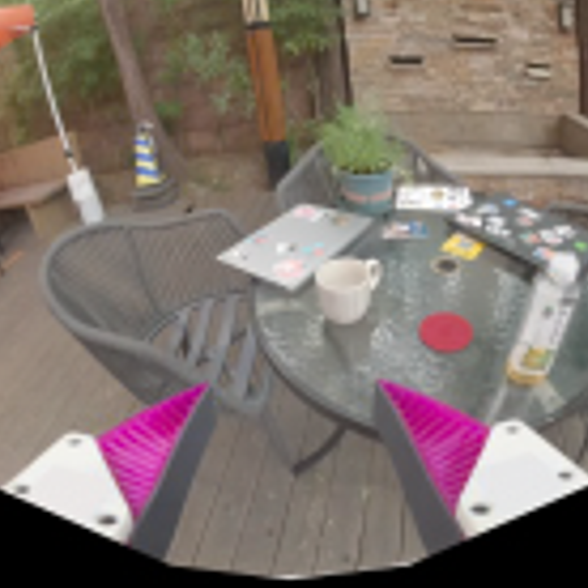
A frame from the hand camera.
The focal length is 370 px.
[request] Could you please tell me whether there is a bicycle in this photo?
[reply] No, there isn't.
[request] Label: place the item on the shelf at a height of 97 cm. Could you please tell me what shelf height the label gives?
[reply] 97 cm
[request] How far off is the point at (164, 87) from whoever took this picture, in feet?
[reply] 9.6
[request] I want to know how far the pale cup @ (351, 291) is from the camera. [feet]
[reply] 1.9
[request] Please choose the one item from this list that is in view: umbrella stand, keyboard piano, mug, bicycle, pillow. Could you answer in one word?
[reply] Mug
[request] From where this photo was taken, how far away is the point at (49, 66), in feet?
[reply] 8.2
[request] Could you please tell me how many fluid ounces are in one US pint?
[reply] There are 16 US fluid ounces in one US pint.
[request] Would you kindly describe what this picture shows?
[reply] A gripper with two magenta-lined fingers faces a round glass patio table holding a mug, a bottle, a potted plant and sticker-covered laptops, with woven chairs around it on a wooden deck.
[request] Guess how far the point at (78, 57) is from the lens. [feet]
[reply] 8.1
